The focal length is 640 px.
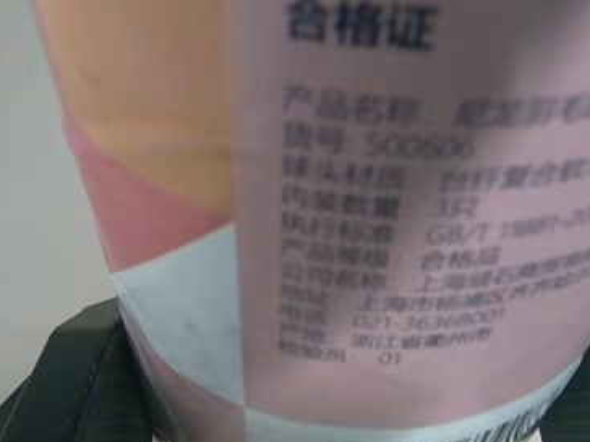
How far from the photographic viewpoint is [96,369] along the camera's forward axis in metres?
0.07

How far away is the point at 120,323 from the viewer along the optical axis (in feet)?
0.24

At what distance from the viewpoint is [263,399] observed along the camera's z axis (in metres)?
0.06

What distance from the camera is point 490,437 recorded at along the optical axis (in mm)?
63

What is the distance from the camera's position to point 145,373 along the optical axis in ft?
0.22

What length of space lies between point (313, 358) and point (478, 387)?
0.051ft

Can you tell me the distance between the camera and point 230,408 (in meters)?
0.06

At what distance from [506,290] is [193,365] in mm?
28

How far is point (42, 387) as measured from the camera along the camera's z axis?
0.06m

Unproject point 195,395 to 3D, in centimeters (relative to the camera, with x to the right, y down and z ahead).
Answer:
(-1.0, 1.7, 6.0)

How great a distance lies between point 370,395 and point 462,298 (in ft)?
0.04

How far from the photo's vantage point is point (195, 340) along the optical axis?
0.184 feet

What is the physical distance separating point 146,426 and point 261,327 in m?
0.03

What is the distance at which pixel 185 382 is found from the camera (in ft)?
0.20

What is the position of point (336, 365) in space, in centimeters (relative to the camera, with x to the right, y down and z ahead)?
(0.4, 1.2, 5.4)

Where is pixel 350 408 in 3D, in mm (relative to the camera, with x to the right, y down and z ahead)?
(5, 17, 56)
